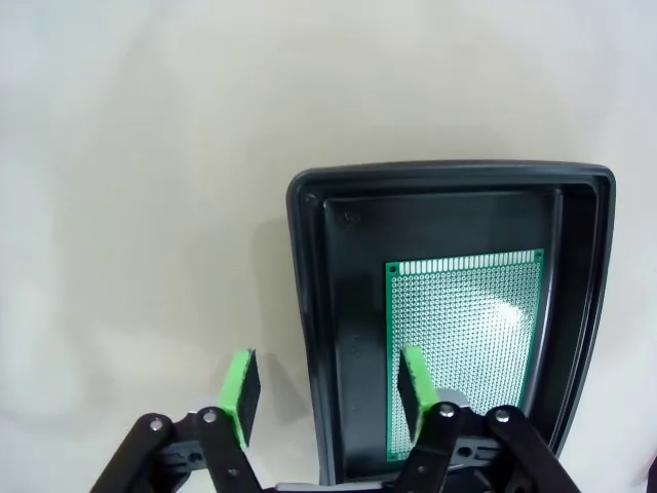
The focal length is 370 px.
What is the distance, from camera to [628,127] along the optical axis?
0.475ft

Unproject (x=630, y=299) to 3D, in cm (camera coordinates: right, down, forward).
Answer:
(18.6, 3.0, 17.2)

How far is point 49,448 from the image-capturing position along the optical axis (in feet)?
0.619

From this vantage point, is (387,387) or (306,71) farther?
(387,387)

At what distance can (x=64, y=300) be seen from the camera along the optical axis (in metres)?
0.159

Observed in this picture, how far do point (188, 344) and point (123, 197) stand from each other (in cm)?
7.6

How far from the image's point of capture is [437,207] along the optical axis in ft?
0.503

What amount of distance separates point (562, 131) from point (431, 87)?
7.0 centimetres

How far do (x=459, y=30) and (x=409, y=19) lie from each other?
0.023 meters

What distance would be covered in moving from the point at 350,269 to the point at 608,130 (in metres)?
0.153

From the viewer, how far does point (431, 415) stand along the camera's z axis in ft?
0.318

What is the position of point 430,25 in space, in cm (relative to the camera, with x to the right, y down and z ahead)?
(4.3, -9.6, 13.2)

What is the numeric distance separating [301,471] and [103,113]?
0.217 m

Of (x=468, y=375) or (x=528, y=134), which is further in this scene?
(x=468, y=375)

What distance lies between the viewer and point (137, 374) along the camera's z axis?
171 millimetres

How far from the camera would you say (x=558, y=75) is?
13.8 cm

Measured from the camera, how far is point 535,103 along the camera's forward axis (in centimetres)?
14.2

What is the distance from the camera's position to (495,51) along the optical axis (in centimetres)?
13.6

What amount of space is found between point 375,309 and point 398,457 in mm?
98

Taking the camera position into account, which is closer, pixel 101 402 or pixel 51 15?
pixel 51 15

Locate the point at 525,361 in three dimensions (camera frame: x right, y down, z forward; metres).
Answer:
(0.107, 0.060, 0.176)
